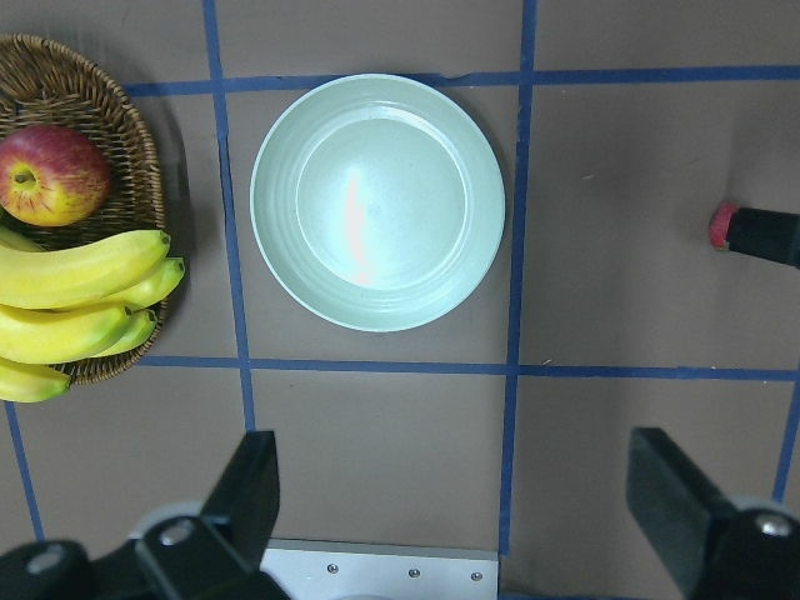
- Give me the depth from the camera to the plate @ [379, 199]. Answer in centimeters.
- The plate @ [379, 199] sits about 46.7 cm away.
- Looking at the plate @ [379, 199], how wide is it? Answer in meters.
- Just about 0.198 m.
